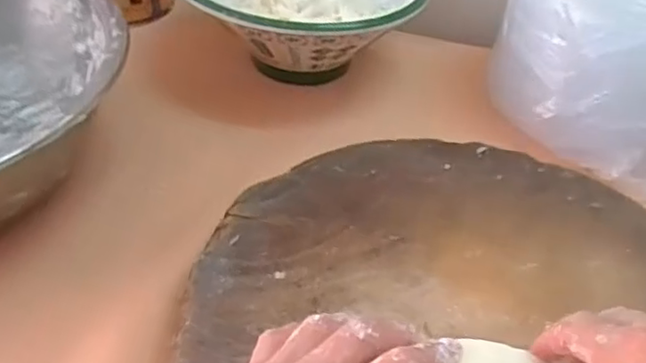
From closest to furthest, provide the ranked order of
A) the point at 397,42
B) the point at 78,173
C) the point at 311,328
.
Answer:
the point at 311,328
the point at 78,173
the point at 397,42

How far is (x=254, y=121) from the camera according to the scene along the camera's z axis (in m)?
0.59

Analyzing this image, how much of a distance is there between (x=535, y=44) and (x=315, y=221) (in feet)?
0.89

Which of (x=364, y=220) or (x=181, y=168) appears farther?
(x=181, y=168)

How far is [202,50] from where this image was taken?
1.981 feet

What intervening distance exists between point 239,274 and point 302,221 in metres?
0.06

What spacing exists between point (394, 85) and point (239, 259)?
31.4cm

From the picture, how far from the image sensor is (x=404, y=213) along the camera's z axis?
454 mm

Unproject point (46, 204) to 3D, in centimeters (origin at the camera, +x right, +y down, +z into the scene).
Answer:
(-19.2, 1.7, 46.3)

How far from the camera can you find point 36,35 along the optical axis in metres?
0.59

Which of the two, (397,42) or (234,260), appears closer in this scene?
(234,260)

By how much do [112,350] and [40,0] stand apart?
32.3cm

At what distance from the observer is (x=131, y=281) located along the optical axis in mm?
447

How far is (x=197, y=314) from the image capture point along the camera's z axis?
38.1cm

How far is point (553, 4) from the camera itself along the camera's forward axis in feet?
1.74

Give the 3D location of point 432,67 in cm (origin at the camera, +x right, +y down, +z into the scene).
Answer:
(11.5, -11.9, 66.9)

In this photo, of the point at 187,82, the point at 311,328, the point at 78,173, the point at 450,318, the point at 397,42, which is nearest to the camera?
the point at 311,328

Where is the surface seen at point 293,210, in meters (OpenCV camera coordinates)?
(-0.020, 0.021, 0.448)

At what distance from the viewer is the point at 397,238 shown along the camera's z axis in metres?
0.44

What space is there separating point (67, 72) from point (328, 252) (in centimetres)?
31.4

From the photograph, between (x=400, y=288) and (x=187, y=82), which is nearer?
(x=400, y=288)

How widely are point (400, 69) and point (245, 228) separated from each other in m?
0.31

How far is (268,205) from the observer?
1.473ft
